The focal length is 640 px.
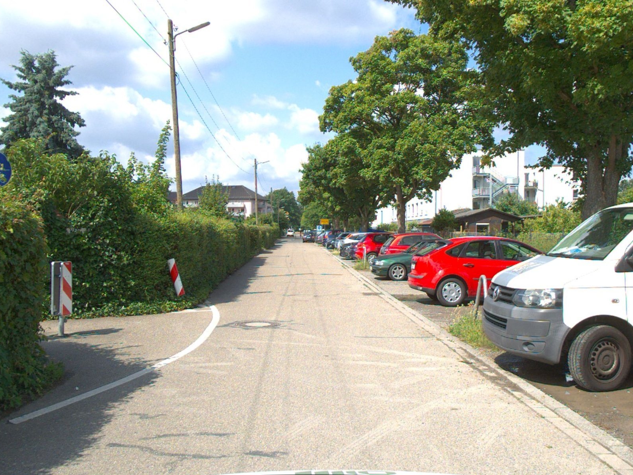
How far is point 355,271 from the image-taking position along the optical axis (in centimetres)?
2517

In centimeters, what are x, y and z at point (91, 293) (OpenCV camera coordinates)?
(-406, 97, 1151)

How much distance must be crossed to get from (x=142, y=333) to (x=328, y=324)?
3105mm

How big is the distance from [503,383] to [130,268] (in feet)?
25.3

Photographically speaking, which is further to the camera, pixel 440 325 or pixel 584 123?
pixel 440 325

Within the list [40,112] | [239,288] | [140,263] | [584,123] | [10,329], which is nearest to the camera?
[10,329]

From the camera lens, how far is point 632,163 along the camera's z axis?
9.24 meters

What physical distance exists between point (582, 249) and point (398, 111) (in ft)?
59.5

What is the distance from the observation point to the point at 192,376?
6.92 meters

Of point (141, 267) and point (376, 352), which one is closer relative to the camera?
point (376, 352)

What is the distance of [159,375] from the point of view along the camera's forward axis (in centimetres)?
688

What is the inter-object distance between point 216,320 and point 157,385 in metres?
4.38

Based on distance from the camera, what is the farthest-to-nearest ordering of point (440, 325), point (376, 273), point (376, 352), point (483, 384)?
point (376, 273), point (440, 325), point (376, 352), point (483, 384)

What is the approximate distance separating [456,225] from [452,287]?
1223 inches

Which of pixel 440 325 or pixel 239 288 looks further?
pixel 239 288

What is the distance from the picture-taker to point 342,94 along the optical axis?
85.0ft

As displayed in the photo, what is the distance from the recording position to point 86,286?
11430 mm

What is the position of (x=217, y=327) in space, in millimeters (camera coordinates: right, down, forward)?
(-1588, 1388, 10276)

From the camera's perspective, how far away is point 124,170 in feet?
45.3

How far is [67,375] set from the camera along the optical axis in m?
6.81

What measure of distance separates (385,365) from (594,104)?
4.27m

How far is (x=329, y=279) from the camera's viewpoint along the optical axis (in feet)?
69.5

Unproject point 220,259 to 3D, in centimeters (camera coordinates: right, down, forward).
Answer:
(-296, 65, 1958)
